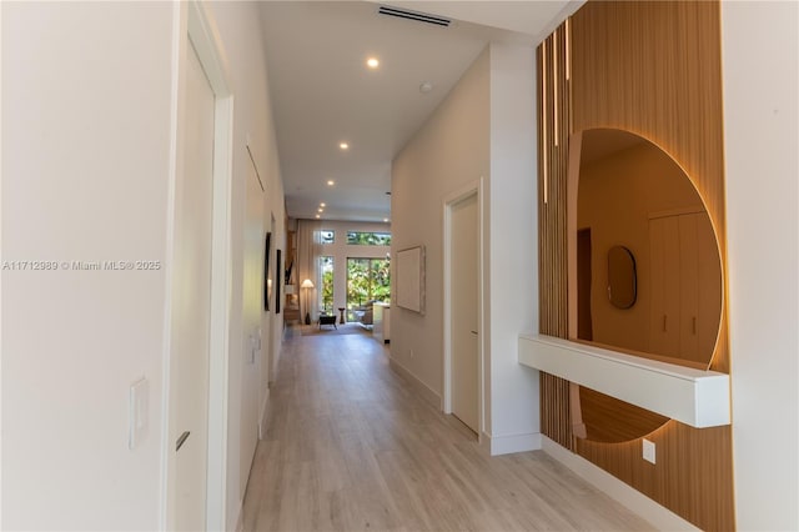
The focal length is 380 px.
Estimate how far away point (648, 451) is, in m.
2.271
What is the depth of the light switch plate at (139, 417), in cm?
80.4
